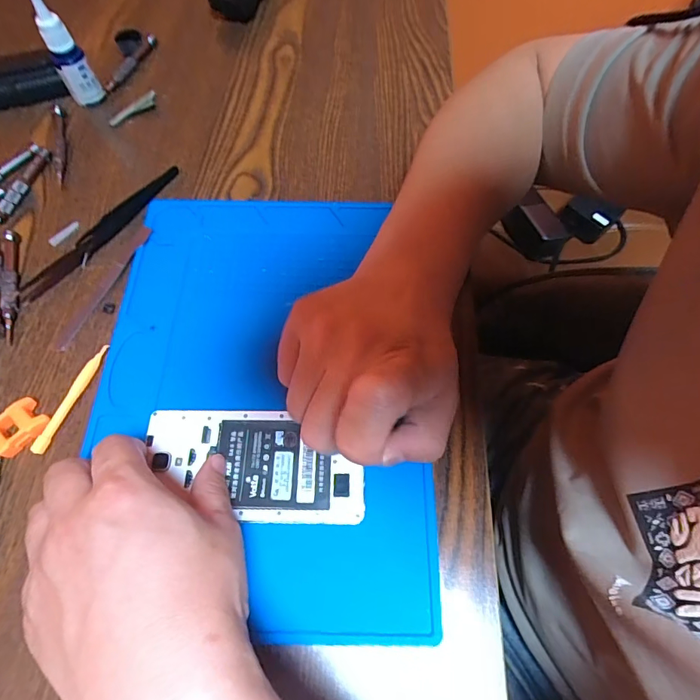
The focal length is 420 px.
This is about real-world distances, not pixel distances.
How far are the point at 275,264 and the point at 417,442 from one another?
0.659ft

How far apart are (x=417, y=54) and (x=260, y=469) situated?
474 millimetres

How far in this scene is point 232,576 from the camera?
0.607 feet

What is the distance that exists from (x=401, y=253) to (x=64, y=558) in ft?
0.753

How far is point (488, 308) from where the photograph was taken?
624 mm

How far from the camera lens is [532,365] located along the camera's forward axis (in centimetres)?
56.5

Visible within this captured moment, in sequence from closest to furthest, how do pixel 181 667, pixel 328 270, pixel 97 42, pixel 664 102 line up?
pixel 181 667, pixel 664 102, pixel 328 270, pixel 97 42

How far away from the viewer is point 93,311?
1.063 feet

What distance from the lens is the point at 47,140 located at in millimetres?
397

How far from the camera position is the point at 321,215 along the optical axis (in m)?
0.368

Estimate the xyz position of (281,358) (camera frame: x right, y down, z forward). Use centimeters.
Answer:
(-3.8, 0.5, 23.4)

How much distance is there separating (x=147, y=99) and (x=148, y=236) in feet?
0.572

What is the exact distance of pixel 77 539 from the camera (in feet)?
0.589

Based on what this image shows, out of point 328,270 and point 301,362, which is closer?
point 301,362

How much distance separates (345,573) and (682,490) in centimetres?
21.3

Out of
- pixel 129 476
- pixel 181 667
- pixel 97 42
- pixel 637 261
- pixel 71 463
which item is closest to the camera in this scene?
pixel 181 667

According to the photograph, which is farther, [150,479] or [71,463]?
[71,463]

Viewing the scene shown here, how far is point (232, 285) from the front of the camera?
0.336 m

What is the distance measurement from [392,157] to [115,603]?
0.393 metres

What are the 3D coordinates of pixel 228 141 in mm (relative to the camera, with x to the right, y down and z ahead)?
(-117, -200, 409)

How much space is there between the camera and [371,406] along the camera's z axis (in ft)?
0.517

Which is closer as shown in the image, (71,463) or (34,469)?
(71,463)

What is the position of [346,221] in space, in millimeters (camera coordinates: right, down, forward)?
(-3, -110, 364)
